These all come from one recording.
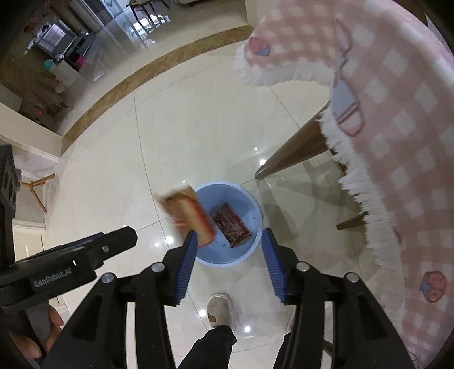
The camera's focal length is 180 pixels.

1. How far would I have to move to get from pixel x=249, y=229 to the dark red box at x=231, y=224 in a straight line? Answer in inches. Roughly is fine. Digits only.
3
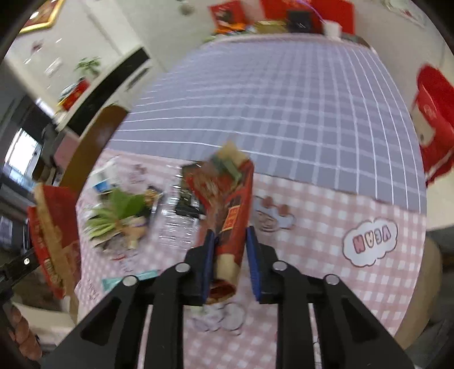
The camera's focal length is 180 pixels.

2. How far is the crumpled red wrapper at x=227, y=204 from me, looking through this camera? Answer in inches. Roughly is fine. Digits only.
5
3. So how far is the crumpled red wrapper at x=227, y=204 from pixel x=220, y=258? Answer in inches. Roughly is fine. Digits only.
2
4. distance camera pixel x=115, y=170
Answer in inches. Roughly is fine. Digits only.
12
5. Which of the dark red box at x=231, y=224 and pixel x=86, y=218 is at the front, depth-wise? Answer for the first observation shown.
dark red box at x=231, y=224
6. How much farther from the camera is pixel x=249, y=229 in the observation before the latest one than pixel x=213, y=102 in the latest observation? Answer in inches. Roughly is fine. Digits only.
12
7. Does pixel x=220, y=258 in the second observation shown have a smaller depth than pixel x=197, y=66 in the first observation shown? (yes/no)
Yes
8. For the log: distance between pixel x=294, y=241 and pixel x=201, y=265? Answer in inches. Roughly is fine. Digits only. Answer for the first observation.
16
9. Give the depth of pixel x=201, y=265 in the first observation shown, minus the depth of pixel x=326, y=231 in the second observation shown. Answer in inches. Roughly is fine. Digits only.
20
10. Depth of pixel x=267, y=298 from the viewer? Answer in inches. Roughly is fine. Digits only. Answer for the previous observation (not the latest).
25
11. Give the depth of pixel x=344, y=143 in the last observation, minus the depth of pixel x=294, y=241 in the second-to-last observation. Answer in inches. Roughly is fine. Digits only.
-17
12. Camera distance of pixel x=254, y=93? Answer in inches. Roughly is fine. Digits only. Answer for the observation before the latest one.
32
